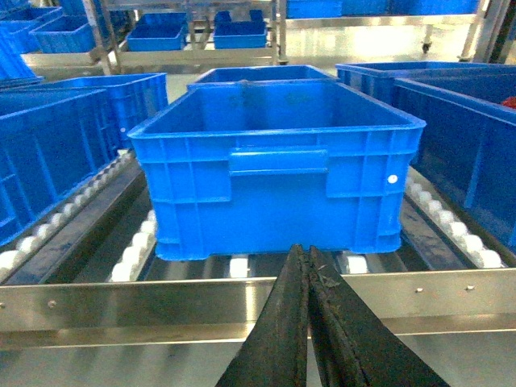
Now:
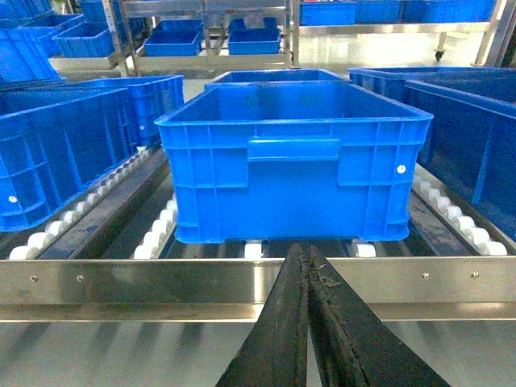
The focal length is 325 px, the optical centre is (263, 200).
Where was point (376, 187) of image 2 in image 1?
[366, 198]
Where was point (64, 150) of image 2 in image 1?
[36, 159]
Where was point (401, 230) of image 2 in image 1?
[392, 242]
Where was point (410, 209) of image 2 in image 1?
[402, 217]
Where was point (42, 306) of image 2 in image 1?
[12, 334]
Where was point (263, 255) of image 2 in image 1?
[249, 273]
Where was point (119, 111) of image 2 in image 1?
[98, 114]
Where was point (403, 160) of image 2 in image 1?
[394, 169]
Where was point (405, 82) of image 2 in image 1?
[394, 80]
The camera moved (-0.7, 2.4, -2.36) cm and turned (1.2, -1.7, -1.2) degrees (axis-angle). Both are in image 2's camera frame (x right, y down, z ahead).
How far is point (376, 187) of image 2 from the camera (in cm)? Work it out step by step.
Same point in image 1: (366, 198)
Lens distortion: small
With the camera's turn undone = (366, 198) rotated by (-1.2, 1.7, 1.2) degrees = (377, 207)
Disparity in y = 207 - 187 = 20 px
Pixels from centre = 207 - 200 = 7 px
Depth = (focal length · move down - pixels from centre · move ahead) / disparity = (325 · 2.4 - 7 · (-2.36)) / 20 = (780 - (-16.52)) / 20 = 796.52 / 20 = 39.8 cm
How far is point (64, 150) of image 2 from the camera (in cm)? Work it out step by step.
Same point in image 1: (36, 159)
Lens distortion: small
With the camera's turn undone = (36, 159) rotated by (-1.2, 1.7, 1.2) degrees = (51, 162)
Disparity in x = 51 - 64 = -13 px
Pixels from centre = 51 - 263 = -212 px
Depth = (focal length · move right - pixels from centre · move ahead) / disparity = (325 · (-0.7) - (-212) · (-2.36)) / (-13) = (-227.5 - 500.32) / (-13) = -727.82 / (-13) = 56.0 cm
